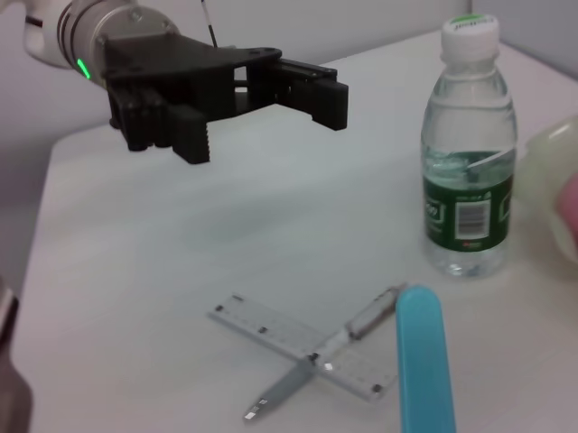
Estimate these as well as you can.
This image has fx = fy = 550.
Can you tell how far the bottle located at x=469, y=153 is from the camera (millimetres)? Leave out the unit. 338
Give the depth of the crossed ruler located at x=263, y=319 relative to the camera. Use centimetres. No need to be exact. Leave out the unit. 40
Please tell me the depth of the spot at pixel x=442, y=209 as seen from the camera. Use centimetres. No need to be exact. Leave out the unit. 37
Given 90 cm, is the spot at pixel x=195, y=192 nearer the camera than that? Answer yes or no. Yes.
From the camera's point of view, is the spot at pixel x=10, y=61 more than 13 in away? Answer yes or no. Yes.
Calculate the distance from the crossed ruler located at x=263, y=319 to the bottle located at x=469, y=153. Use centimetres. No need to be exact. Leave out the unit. 18
